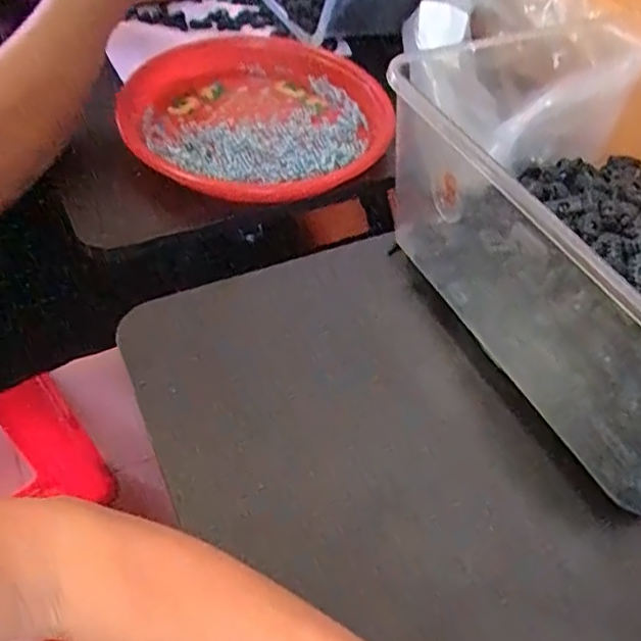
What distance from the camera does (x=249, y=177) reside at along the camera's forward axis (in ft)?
1.72

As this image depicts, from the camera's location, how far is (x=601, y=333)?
0.36 meters

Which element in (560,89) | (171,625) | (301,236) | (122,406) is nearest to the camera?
(171,625)

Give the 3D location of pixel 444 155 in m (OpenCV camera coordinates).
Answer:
(0.092, -0.123, 0.463)

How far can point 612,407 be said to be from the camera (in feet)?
1.16

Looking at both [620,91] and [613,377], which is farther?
[620,91]

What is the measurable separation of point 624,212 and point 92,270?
42.6 centimetres

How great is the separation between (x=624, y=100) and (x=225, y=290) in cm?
39.6

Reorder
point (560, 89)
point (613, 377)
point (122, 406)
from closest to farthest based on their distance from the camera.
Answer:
point (613, 377)
point (560, 89)
point (122, 406)

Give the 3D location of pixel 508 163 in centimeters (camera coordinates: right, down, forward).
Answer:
(15.6, -12.9, 51.3)

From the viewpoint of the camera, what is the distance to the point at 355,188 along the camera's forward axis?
1.780ft

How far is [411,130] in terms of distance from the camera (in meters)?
0.43

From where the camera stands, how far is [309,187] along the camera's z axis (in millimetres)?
518

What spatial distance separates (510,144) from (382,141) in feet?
0.36

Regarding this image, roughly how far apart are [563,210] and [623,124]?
0.18 metres

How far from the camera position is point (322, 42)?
68.4cm

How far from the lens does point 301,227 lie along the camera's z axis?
1.797 feet

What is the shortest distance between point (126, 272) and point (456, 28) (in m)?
0.40

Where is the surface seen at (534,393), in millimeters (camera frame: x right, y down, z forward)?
(132, 45, 383)

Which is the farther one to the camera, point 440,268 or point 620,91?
point 620,91

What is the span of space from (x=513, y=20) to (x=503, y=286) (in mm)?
346

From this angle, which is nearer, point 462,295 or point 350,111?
point 462,295

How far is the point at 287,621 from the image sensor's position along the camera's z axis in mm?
262
